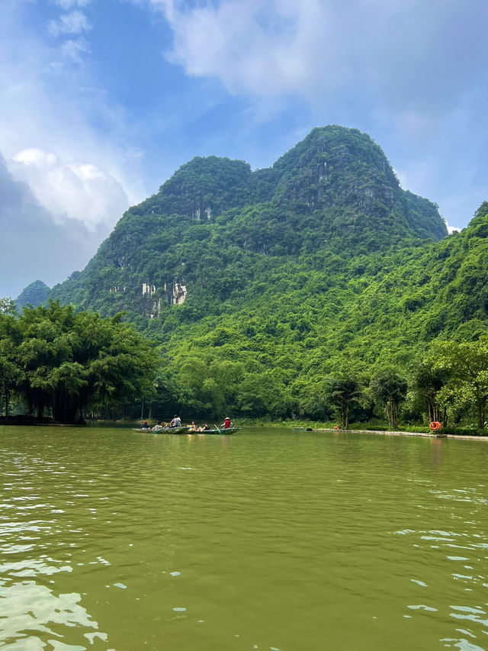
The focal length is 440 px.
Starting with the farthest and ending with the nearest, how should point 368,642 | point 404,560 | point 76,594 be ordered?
point 404,560 → point 76,594 → point 368,642

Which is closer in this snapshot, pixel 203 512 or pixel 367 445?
pixel 203 512

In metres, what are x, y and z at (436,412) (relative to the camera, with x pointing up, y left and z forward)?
(-8.93, -19.79, 44.72)

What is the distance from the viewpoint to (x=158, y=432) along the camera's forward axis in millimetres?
38625

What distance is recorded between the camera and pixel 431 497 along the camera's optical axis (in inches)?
398

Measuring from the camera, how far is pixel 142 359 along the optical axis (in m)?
49.0

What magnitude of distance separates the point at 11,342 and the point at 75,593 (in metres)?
42.7

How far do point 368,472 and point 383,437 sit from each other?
88.0 ft

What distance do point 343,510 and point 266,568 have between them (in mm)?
3681

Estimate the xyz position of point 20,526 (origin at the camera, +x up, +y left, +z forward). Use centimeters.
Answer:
(-321, 358, 696)

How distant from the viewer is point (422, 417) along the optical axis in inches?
2168

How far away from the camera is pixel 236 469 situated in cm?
1439

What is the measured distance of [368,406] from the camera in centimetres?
5981

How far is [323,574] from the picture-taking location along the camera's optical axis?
16.9 feet

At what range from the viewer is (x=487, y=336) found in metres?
40.7

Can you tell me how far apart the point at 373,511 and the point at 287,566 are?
12.1ft

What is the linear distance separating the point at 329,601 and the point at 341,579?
25.5 inches

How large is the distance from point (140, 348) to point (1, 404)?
1654 cm

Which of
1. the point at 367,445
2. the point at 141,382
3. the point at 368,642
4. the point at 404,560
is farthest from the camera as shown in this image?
the point at 141,382

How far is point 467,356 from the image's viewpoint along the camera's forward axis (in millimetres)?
38344

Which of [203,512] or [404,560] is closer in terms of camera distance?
[404,560]

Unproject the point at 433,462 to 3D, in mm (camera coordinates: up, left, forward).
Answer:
(-5613, -7792, 17891)

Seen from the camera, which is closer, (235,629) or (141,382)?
(235,629)
